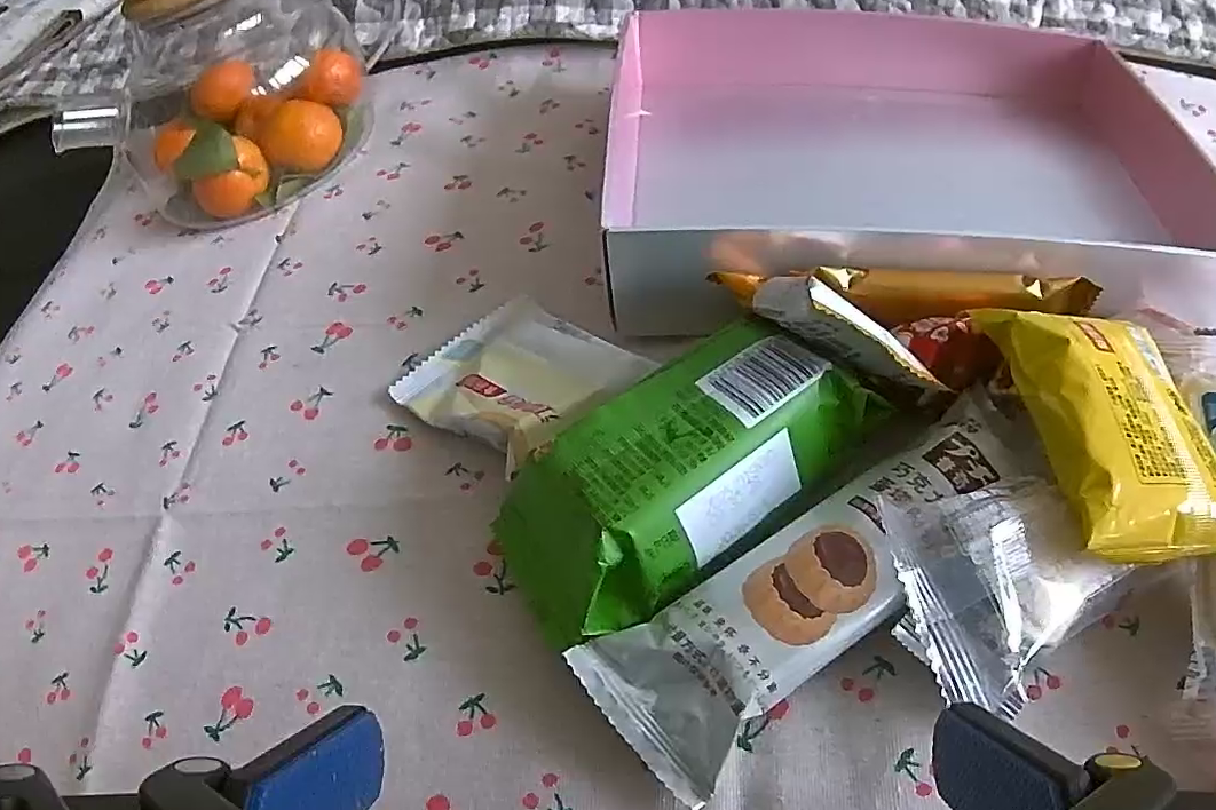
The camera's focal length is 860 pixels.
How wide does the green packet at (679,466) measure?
about 50 millimetres
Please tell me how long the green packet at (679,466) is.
about 101 millimetres
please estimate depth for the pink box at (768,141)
about 366 millimetres
